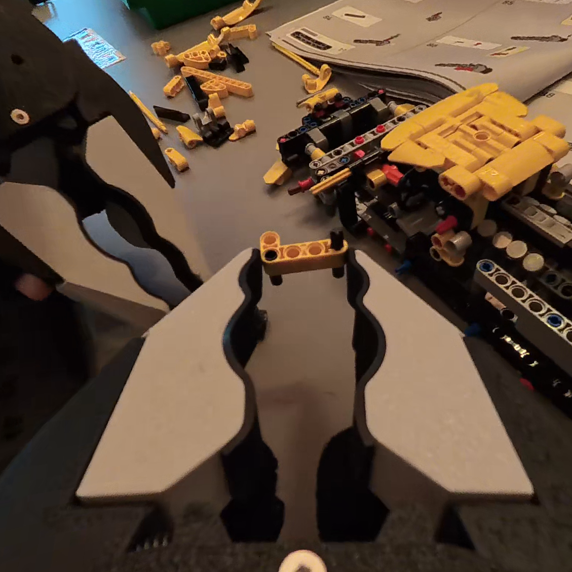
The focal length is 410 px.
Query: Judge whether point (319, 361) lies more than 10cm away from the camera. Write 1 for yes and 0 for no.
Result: 1
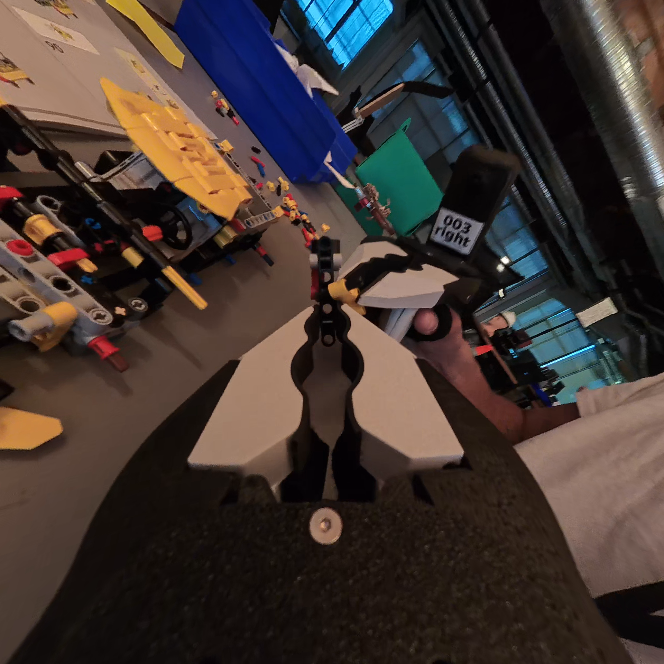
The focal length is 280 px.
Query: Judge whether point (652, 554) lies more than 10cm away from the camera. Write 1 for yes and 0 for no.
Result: 1
